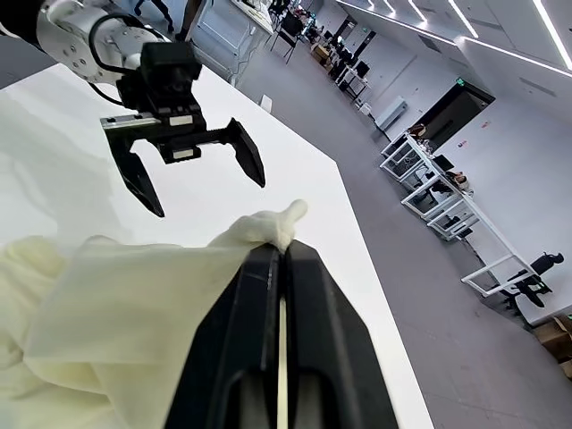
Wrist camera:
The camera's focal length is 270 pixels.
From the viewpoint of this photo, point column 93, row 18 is 10.3 in away.
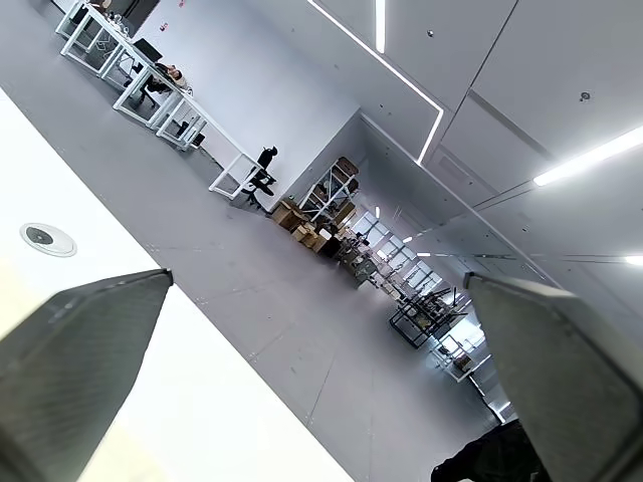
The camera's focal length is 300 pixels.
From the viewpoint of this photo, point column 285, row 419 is 17.1 in away.
